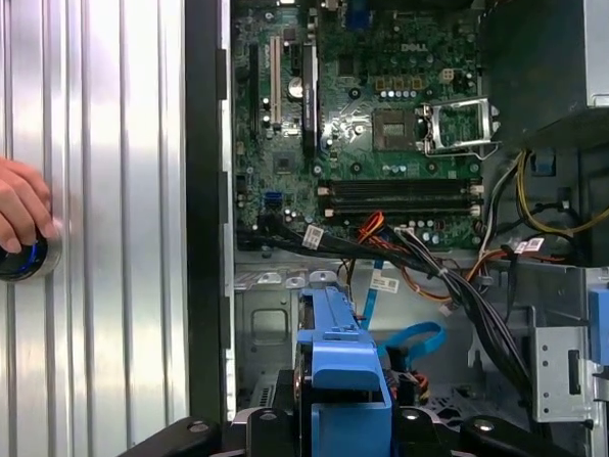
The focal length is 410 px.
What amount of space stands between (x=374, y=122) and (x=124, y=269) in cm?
29.8

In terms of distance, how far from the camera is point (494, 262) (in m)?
0.374

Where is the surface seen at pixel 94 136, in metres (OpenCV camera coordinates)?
(-0.219, -0.096, 0.422)

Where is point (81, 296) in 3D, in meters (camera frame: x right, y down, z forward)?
(-0.232, 0.071, 0.419)

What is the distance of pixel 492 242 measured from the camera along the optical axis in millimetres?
413

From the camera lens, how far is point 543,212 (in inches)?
16.35

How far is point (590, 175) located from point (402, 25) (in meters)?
0.245

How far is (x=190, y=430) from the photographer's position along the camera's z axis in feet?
0.340

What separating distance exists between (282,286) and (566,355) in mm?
189

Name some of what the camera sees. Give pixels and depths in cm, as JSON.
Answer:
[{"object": "carrier", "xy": [339, 371], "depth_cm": 10.7}]

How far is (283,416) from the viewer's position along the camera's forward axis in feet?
0.359

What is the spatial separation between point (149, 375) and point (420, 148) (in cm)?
36.2

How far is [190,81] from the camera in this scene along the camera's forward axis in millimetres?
246

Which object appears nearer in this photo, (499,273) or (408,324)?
(499,273)

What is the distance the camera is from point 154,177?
1.391 feet

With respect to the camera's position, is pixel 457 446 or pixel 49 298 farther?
pixel 49 298

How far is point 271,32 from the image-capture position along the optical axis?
0.410 m
